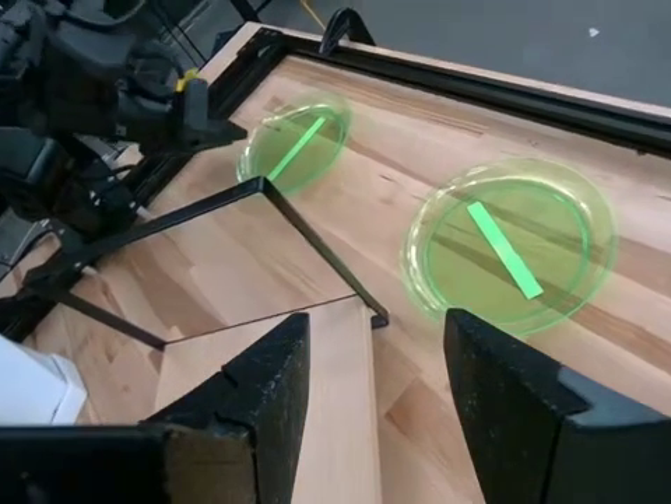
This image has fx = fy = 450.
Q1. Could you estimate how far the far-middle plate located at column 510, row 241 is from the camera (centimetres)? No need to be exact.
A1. 35

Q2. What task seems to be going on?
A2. Possibly handling green strips on plates

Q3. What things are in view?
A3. Two clear green plates with green strips, a wooden tabletop, a black metal frame with a wooden board, a white object, black gripper fingers and another black robot arm.

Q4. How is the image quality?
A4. Well lit, slightly soft

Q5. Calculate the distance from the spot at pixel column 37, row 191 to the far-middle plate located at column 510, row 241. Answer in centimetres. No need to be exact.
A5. 51

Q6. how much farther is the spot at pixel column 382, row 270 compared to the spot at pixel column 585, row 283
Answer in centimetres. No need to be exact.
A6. 9

